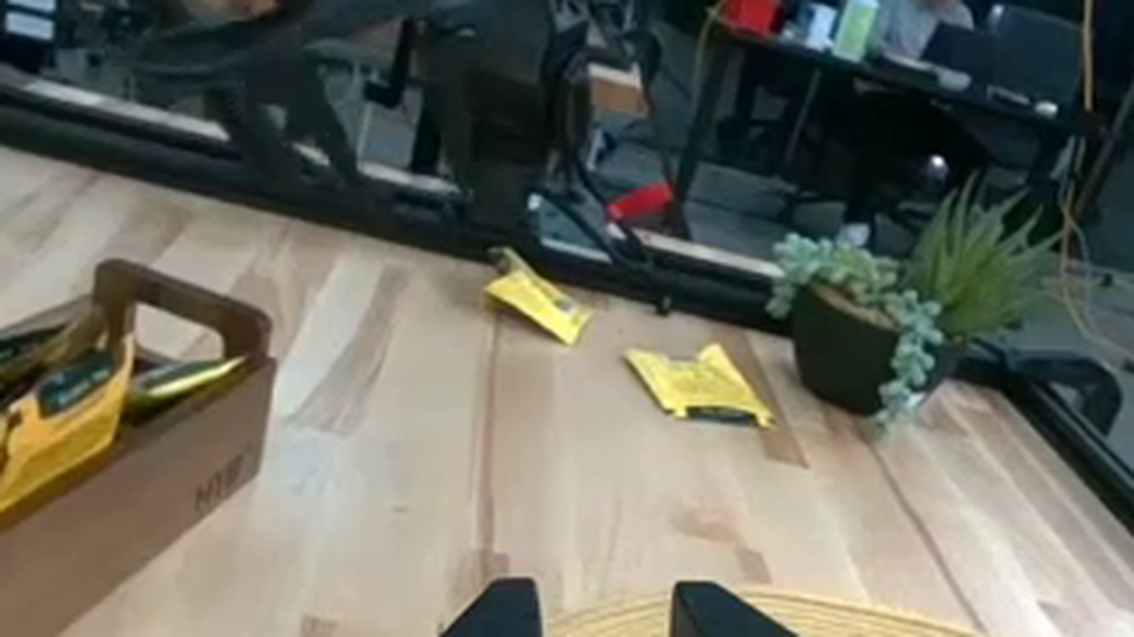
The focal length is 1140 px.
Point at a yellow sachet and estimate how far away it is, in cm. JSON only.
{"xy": [519, 292], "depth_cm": 66.4}
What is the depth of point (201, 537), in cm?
39.2
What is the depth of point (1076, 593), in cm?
52.2
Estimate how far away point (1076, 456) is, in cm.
67.3
